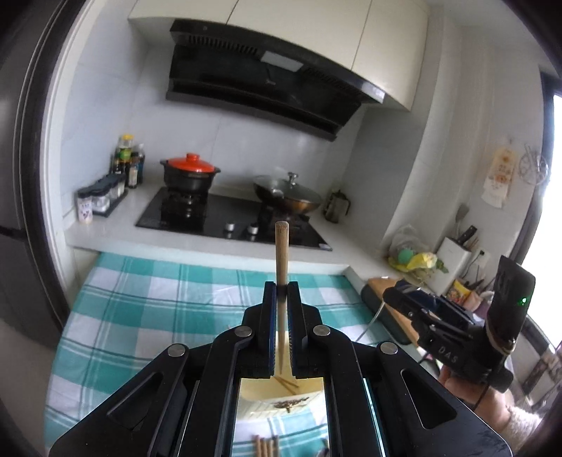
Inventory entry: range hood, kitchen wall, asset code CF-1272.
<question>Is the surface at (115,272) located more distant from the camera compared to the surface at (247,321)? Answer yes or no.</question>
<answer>yes</answer>
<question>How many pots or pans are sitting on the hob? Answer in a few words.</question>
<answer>Two pots or pans</answer>
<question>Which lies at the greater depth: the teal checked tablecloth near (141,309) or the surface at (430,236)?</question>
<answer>My answer is the surface at (430,236).</answer>
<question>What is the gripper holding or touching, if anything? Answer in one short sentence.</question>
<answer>It is holding a thin wooden stick upright between its black fingers.</answer>
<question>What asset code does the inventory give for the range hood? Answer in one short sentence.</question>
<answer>The range hood's asset code is CF-1272.</answer>
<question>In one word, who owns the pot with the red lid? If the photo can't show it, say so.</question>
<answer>Unknown</answer>
